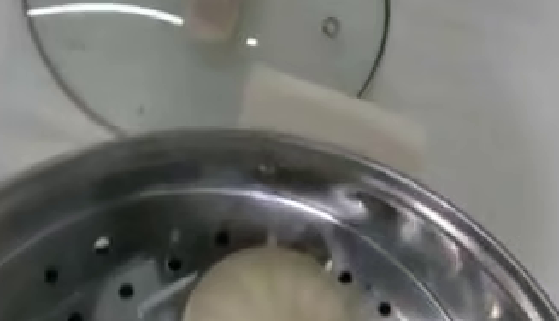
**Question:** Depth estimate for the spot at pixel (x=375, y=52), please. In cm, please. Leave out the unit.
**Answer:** 46.4

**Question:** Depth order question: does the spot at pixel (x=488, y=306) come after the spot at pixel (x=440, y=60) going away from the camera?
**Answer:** No

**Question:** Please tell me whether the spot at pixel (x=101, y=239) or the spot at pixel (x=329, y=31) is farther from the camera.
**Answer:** spot at pixel (x=329, y=31)

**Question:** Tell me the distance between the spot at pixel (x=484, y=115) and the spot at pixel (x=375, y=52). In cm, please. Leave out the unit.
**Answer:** 10.7

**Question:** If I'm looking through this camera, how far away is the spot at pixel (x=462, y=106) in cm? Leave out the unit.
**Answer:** 47.6

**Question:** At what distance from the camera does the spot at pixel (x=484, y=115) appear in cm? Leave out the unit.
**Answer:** 47.8

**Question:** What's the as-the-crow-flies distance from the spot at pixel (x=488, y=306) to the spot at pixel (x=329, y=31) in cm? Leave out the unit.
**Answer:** 28.2

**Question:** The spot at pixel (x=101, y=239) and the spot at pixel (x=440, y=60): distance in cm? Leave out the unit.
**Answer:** 33.5

